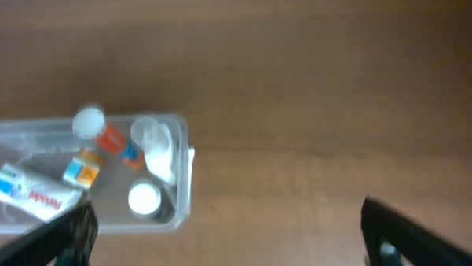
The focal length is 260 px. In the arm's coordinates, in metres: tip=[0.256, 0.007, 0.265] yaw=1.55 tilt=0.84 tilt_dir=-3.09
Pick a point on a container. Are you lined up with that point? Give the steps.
Container: pixel (36, 144)
Spot straight below the gripper: (233, 228)
Error right in the image ≈ -0.302 m
Error up in the image ≈ 0.116 m
Image right, in the arm's axes = (cos(yaw), sin(yaw)) = (cos(1.55), sin(1.55)) = (0.021, 1.000)
Image up, in the arm's axes = (-sin(yaw), cos(yaw)) = (-1.000, 0.021)
Move = error right × image right + error up × image up = -0.302 × (0.021, 1.000) + 0.116 × (-1.000, 0.021) = (-0.122, -0.300) m
Target = tip + move = (0.256, 0.007) + (-0.122, -0.300) = (0.134, -0.293) m
Length of the move = √((-0.122)² + (-0.300)²) = 0.324 m
Lined up (within 0.02 m)? 0.324 ≥ 0.02, so no
